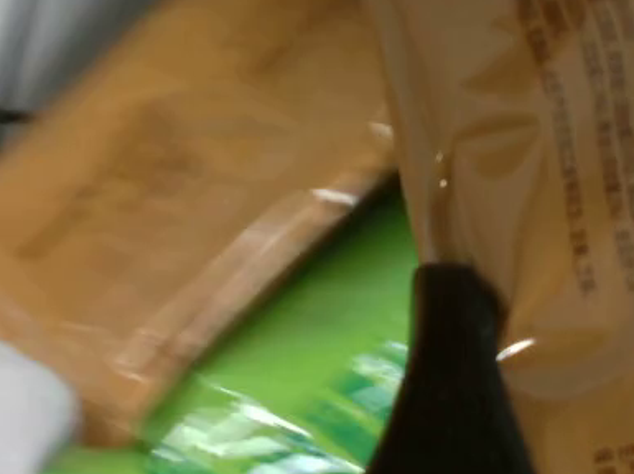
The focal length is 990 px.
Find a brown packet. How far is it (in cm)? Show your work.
Position in the image: (135, 223)
Opposite edges: (90, 73), (267, 286)
Size in the image = sqrt((267 - 90)**2 + (286 - 73)**2) = 277 px
True size ~ 5.9 cm
Depth = focal length * true size / size in the image = 990 * 5.9 / 277 = 21.1 cm
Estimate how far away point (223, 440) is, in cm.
21.5
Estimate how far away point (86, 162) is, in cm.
19.0
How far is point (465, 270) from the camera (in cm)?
10.9
